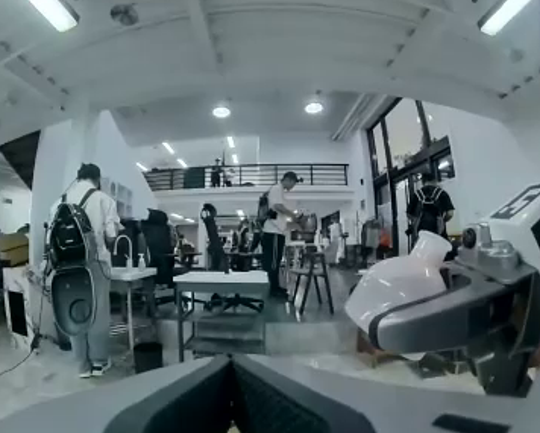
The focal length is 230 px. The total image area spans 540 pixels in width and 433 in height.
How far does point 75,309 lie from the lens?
3.489 ft

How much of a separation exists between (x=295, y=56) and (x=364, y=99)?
427.0 centimetres

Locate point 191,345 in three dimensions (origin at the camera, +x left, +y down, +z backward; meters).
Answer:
(0.616, 1.066, -1.626)

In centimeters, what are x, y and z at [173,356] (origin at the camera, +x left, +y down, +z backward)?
(83.4, 126.3, -170.9)

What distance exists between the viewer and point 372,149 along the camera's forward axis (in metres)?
6.663

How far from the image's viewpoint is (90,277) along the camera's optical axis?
1.127 m

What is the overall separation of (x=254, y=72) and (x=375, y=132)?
558.6cm

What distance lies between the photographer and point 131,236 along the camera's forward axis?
2.143 m

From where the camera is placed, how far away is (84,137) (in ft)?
6.287

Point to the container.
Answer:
(407, 284)

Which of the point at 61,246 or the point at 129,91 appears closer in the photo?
the point at 61,246

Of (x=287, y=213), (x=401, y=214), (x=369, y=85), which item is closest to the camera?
(x=369, y=85)

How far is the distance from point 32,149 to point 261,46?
371.3cm

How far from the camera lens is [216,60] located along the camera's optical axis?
1875 millimetres

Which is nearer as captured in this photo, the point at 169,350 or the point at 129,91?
the point at 169,350

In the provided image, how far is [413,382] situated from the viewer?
1.343 meters

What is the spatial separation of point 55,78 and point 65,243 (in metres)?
2.128

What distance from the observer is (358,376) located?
1.514m
